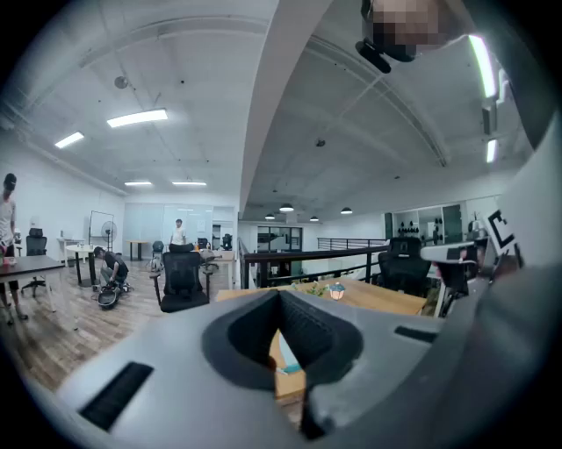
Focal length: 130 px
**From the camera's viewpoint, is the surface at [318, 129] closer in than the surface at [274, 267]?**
yep

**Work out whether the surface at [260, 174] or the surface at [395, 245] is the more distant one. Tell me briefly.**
The surface at [260, 174], it's more distant.

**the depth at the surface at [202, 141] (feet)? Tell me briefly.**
Approximately 9.5 ft.

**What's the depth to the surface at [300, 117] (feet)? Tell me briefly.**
Roughly 7.3 ft.

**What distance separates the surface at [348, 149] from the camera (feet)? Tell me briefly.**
About 10.3 ft from the camera.

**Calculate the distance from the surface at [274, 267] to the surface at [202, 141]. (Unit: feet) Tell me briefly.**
Approximately 25.1 ft.

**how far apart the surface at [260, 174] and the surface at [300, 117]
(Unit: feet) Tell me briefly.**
Around 8.3 ft.

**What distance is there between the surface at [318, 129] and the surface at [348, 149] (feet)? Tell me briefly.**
I get 3.9 ft.

